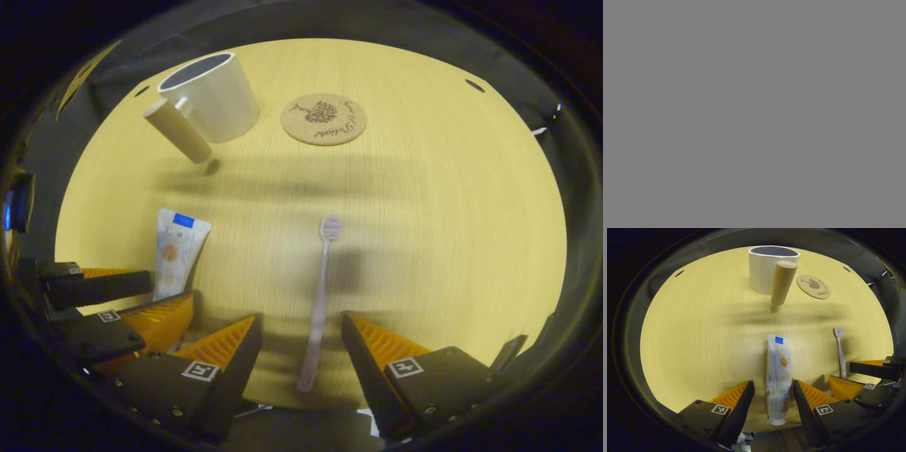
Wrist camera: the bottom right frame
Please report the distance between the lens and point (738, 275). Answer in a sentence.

Point (738, 275) appears at a camera distance of 17.7 cm.

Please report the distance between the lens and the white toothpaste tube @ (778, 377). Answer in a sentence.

The white toothpaste tube @ (778, 377) appears at a camera distance of 12.0 cm.

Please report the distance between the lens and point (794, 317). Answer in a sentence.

Point (794, 317) appears at a camera distance of 15.4 cm.

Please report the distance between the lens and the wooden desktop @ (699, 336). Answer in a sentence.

The wooden desktop @ (699, 336) appears at a camera distance of 15.7 cm.

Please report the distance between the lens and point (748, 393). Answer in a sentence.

Point (748, 393) appears at a camera distance of 10.8 cm.

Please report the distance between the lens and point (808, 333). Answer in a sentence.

Point (808, 333) appears at a camera distance of 14.8 cm.

